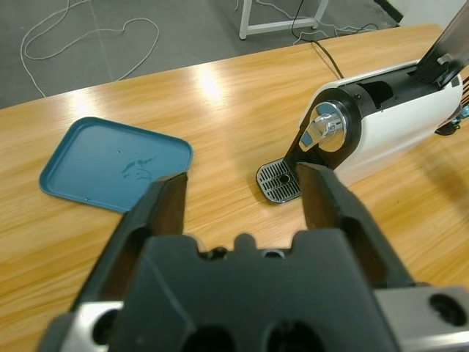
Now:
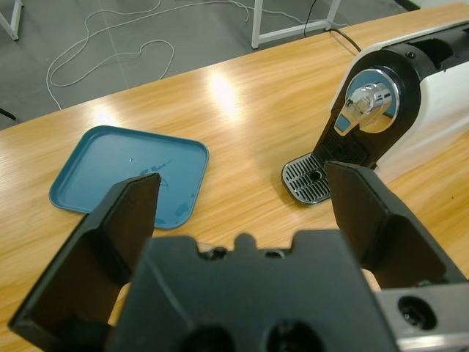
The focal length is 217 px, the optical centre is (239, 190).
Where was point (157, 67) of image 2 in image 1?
[141, 48]
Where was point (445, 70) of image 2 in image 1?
[382, 111]
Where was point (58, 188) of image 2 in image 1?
[47, 175]
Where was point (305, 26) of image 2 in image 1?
[293, 22]
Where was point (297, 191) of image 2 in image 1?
[268, 191]
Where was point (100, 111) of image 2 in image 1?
[87, 101]
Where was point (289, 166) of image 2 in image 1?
[263, 168]
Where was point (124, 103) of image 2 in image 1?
[111, 95]
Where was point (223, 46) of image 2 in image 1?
[211, 33]
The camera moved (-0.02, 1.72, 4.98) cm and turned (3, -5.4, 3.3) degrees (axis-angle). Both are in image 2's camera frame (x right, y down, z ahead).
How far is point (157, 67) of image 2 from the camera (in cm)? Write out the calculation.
In image 1: (141, 48)
Lens distortion: small
Corrected for the turn = (141, 48) rotated by (-3, 5.4, -3.3) degrees = (160, 73)
Disparity in y = 73 − 67 = 6 px, too small to triangulate
Depth ≈ 160.9 cm
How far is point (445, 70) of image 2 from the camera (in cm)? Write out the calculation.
In image 1: (382, 111)
Lens distortion: too large to triangulate
Depth ≈ 18.1 cm
